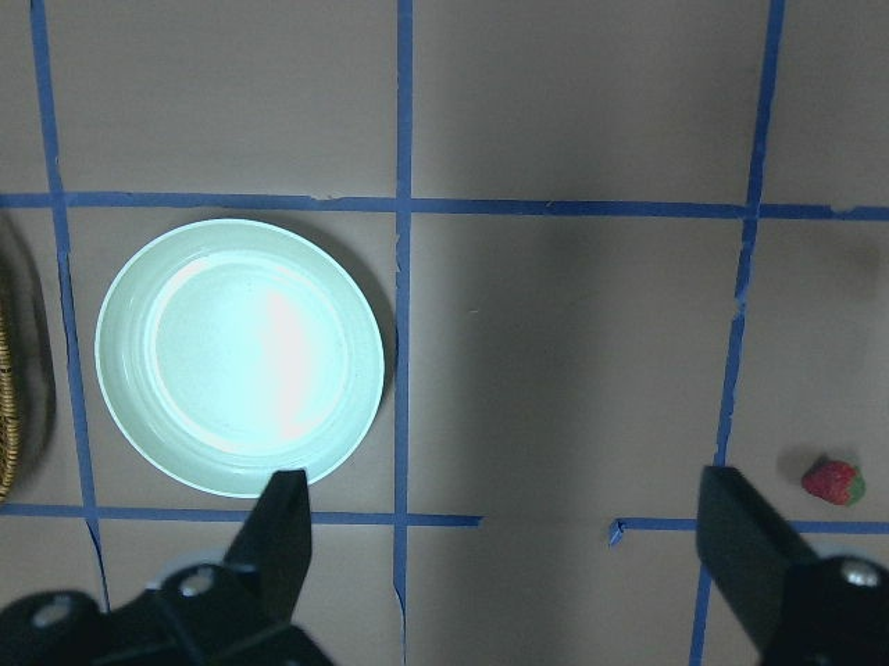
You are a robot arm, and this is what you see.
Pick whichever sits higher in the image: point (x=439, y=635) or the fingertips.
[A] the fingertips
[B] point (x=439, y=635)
[A]
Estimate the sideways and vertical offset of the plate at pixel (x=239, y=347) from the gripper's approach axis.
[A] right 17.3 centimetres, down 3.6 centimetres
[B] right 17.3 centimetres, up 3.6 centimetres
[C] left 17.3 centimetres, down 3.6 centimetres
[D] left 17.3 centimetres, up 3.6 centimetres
[C]
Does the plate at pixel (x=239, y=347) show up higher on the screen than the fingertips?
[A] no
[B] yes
[B]
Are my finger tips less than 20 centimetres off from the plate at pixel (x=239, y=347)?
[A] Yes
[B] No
[B]
